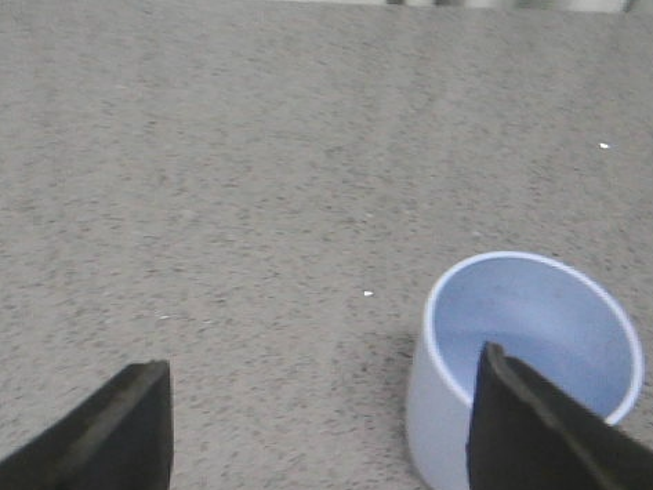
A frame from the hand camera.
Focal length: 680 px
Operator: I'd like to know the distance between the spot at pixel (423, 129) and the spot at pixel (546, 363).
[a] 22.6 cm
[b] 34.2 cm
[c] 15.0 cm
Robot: a
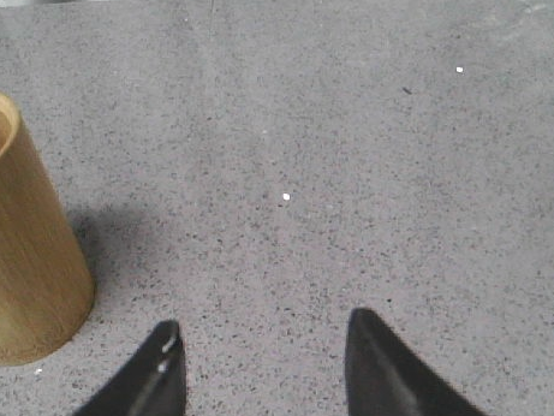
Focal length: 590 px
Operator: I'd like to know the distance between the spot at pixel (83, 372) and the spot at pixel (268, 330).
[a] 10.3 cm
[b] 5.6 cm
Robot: a
